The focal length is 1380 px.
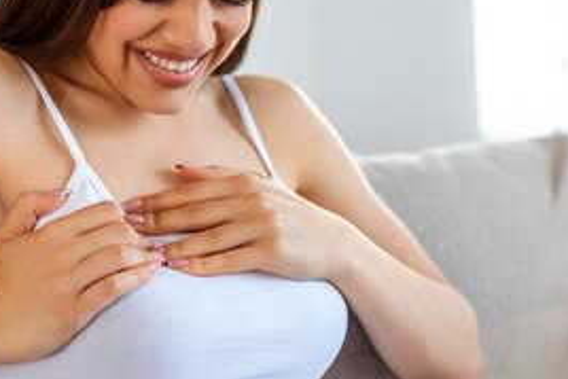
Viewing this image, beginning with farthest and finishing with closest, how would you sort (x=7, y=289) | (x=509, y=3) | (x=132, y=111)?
(x=509, y=3) > (x=132, y=111) > (x=7, y=289)

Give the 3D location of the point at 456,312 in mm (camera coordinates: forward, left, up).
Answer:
(1584, -192, -137)

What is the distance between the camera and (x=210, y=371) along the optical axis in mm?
1295

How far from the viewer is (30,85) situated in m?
1.37

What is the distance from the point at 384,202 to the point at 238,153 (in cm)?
27

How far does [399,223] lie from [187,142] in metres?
0.30

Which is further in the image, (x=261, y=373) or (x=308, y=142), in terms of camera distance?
(x=308, y=142)

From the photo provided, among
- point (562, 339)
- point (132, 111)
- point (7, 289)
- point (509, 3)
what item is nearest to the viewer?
point (7, 289)

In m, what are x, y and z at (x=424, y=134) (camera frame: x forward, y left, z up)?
(5.02, -0.50, 0.20)

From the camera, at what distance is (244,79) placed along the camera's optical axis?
5.32ft

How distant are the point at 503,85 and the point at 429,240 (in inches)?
119

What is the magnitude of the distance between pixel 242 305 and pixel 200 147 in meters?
0.24

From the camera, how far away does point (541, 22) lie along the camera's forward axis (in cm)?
454

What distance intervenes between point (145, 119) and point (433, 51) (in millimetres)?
3598

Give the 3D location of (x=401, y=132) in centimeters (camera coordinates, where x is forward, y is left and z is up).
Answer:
(512, -43, 21)

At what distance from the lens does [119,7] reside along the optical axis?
4.39 ft

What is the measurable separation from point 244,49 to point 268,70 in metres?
3.52

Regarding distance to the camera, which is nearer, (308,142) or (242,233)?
(242,233)

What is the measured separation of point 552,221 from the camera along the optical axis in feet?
6.05

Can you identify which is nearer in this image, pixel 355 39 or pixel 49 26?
pixel 49 26

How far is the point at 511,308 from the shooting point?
69.8 inches

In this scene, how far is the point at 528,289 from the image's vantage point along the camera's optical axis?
1.79 m

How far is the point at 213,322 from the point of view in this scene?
1281 millimetres
